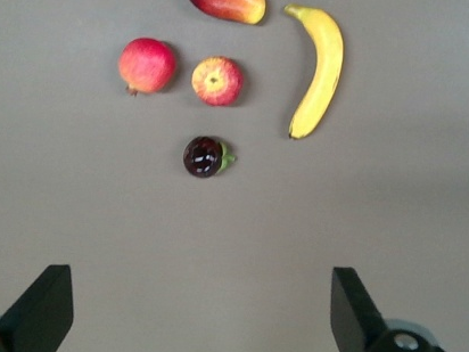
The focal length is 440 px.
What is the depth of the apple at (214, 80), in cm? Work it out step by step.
True span: about 7.1 cm
Edge pixels: (191, 80), (243, 80)
Span in the image = 243 - 191 = 52 px
Depth = focal length * true span / span in the image = 440 * 7.1 / 52 = 60.1 cm
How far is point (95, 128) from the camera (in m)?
0.707
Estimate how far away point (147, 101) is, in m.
0.689
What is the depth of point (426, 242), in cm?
64.9
